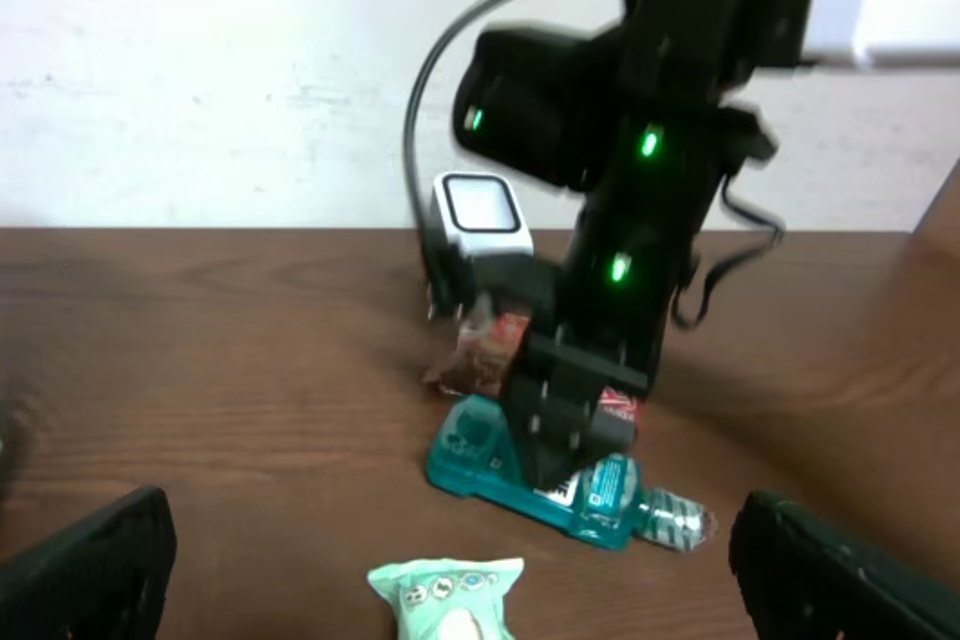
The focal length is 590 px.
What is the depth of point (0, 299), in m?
0.483
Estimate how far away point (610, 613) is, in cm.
33.6
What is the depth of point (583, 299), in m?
0.284
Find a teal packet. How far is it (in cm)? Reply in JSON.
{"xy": [599, 507], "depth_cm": 36.3}
